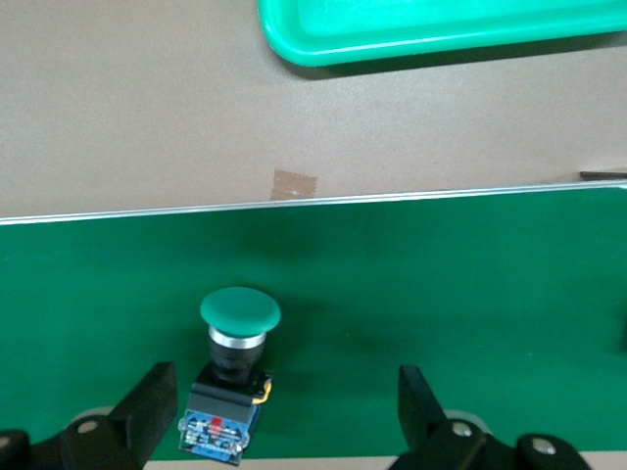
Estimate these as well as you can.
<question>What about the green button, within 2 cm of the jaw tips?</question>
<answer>Nope.</answer>
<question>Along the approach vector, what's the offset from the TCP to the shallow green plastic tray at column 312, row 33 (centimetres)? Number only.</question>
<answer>9.2</answer>
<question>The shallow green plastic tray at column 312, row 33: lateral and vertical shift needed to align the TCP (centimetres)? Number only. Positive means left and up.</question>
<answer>-0.9, 17.7</answer>
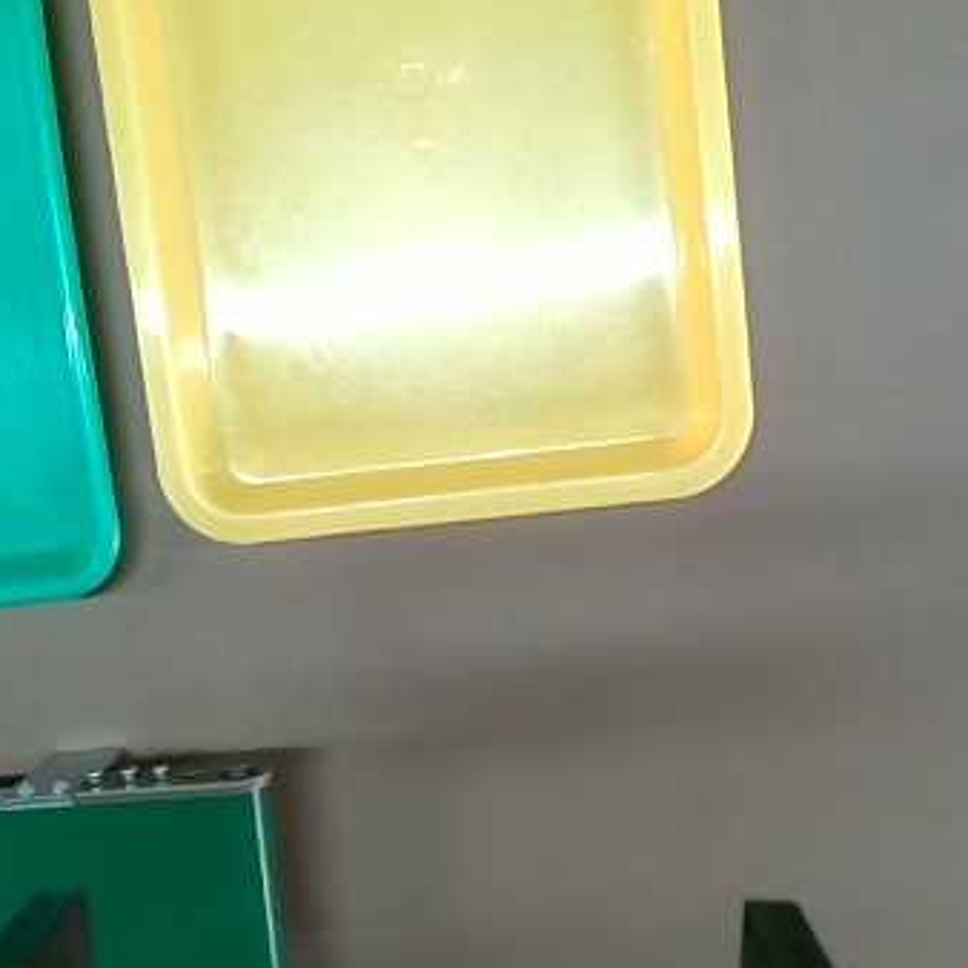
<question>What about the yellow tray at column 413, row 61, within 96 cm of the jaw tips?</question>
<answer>Yep.</answer>
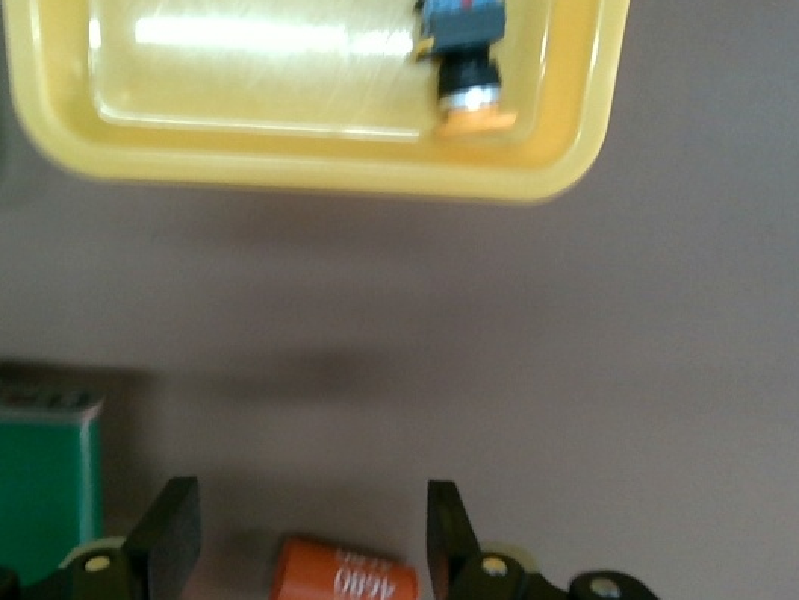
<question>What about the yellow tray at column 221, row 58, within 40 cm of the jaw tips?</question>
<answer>Yep.</answer>
